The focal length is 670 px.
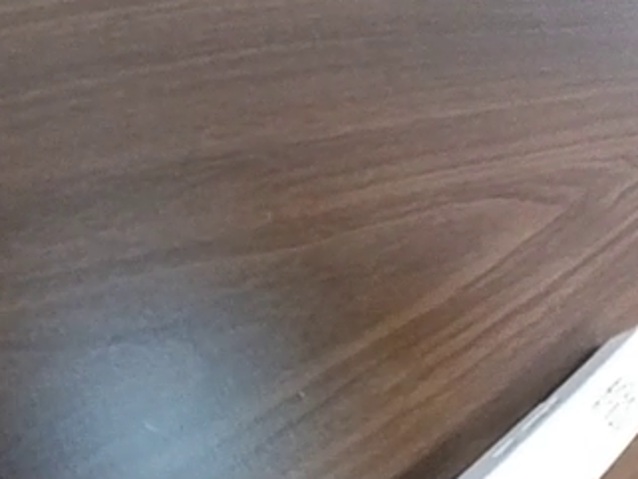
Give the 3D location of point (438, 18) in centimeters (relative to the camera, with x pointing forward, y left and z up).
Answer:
(31.5, -5.7, 10.9)

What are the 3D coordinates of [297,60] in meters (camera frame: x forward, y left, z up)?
(0.264, 0.009, 0.072)

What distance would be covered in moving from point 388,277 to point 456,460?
0.067 metres

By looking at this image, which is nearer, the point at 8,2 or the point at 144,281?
the point at 144,281

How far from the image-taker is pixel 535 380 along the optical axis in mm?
238

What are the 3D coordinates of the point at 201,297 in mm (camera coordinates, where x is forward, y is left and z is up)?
(202, 36, -17)

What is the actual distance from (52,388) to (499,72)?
250 mm

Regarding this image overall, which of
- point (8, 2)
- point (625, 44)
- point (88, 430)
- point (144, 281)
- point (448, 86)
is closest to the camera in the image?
point (88, 430)

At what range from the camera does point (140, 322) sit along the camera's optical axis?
19.1 cm

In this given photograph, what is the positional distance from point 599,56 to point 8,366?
0.354 meters

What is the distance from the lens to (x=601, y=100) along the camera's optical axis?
0.347 metres

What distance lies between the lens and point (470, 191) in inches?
10.59

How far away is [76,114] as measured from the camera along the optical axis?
21.3 centimetres

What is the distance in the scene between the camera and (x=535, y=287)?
26.0 cm

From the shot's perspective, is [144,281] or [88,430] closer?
[88,430]

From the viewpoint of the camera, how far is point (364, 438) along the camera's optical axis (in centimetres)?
20.1

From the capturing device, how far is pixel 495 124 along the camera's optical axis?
0.296 metres

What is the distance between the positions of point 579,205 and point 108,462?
0.232 m

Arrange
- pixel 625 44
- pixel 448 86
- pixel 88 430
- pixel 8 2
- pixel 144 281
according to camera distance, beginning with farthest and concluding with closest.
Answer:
pixel 625 44 → pixel 448 86 → pixel 8 2 → pixel 144 281 → pixel 88 430

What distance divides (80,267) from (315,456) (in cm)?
9.0

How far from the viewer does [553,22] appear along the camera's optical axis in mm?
364

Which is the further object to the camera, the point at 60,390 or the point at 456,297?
the point at 456,297

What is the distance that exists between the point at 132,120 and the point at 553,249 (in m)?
0.178
